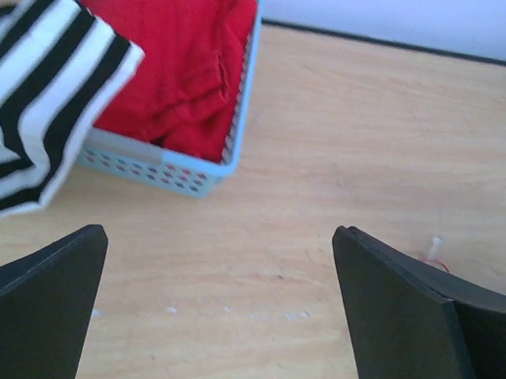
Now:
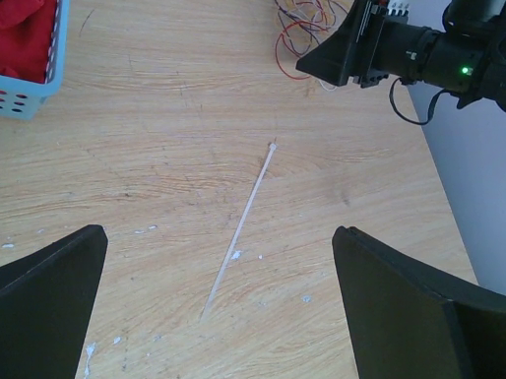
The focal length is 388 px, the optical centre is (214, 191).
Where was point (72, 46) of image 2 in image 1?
[242, 139]
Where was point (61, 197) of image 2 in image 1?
[220, 271]
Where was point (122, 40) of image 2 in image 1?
[285, 134]
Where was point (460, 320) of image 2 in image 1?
on the gripper
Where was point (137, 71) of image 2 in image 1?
[297, 161]
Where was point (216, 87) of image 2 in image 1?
[373, 179]
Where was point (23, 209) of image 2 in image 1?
[187, 277]
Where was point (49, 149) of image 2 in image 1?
[215, 225]
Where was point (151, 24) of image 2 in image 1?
[311, 120]
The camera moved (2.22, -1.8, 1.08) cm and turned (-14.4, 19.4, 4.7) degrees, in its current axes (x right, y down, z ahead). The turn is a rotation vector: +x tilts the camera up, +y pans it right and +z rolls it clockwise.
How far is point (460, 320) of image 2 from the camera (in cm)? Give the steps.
Same point in image 1: it moves with the camera, so can't triangulate
Depth: about 7.0 cm
